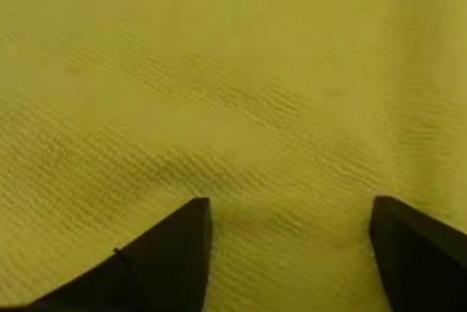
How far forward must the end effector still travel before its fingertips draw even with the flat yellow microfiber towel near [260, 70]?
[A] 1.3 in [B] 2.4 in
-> A
